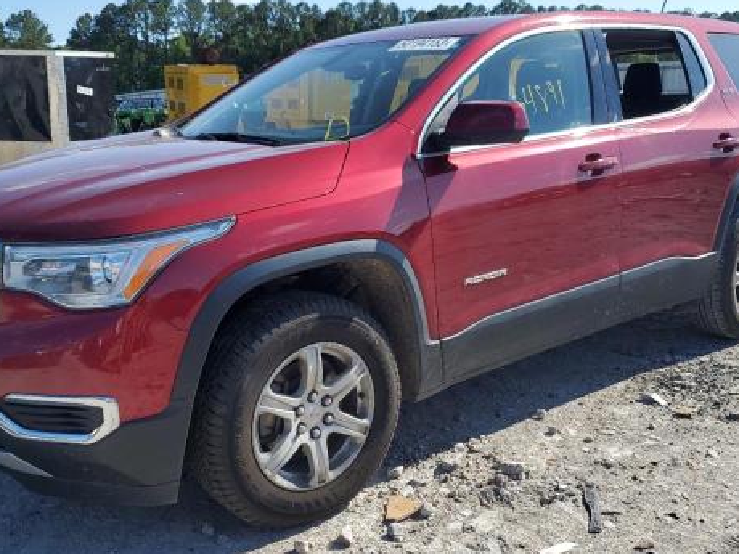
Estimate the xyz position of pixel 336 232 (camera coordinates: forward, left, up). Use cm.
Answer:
(301, 12, 16)

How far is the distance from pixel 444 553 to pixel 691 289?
7.82 ft

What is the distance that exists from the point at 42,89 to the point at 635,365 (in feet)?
43.7

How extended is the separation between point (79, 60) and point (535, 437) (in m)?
13.9

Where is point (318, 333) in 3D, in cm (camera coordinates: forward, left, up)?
(301, 18, -20)

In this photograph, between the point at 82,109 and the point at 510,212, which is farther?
the point at 82,109

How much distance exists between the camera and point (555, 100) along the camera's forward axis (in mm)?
3951

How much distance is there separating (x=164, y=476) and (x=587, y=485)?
5.54 feet

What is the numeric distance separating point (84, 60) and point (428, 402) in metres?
13.4

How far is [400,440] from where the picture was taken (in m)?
3.91

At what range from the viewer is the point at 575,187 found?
3822 mm

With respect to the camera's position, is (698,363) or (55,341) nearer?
(55,341)

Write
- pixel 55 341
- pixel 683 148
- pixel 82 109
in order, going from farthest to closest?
pixel 82 109 > pixel 683 148 > pixel 55 341

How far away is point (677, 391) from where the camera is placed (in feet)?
14.6

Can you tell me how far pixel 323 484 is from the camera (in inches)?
125

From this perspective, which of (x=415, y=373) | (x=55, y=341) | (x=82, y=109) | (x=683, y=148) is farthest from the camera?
(x=82, y=109)

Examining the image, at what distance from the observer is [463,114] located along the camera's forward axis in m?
3.33

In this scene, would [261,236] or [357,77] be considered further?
[357,77]

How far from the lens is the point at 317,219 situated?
9.73 feet

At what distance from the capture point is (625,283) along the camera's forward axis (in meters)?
4.18

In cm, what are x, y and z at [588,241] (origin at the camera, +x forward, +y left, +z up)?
(393, -100, 16)

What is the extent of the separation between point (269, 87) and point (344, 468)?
202 centimetres

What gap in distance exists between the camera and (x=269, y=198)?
2.88 m
